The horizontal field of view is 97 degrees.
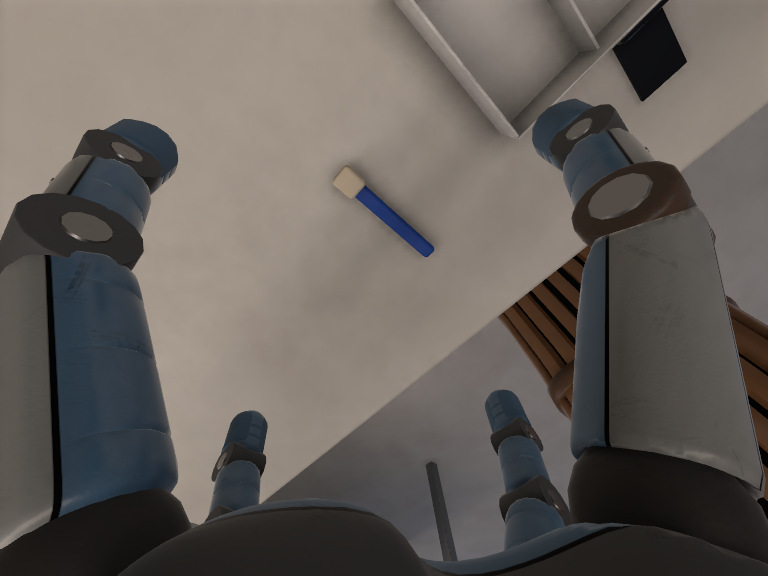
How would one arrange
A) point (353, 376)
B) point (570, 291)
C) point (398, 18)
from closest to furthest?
point (398, 18) → point (353, 376) → point (570, 291)

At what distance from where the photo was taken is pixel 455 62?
302 millimetres

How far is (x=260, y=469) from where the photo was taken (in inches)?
7.02

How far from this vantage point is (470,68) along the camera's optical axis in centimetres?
33.8

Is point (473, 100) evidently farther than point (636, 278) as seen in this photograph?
Yes

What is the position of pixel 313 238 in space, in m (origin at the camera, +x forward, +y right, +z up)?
(0.422, -0.088, 0.062)

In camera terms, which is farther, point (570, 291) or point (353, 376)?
point (570, 291)

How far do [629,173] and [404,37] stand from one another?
1.076 feet

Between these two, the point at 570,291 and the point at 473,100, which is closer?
the point at 473,100

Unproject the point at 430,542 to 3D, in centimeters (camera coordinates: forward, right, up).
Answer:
(294.9, 40.4, -221.2)

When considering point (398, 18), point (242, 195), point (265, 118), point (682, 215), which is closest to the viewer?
point (682, 215)

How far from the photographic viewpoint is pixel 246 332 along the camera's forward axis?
488 mm

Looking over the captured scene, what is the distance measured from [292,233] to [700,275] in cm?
40.0

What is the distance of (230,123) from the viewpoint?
1.151 ft

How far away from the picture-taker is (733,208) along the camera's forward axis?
4.933 feet

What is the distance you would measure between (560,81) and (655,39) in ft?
0.351

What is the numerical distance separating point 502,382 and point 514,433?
6.405 feet

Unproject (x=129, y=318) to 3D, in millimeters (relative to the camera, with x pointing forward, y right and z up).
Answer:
(64, -48, -6)

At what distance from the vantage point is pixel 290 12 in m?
0.309

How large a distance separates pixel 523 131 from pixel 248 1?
27.8 cm

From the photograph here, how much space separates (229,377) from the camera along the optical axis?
0.530 m

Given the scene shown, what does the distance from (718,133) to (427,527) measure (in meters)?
3.237

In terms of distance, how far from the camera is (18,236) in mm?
62
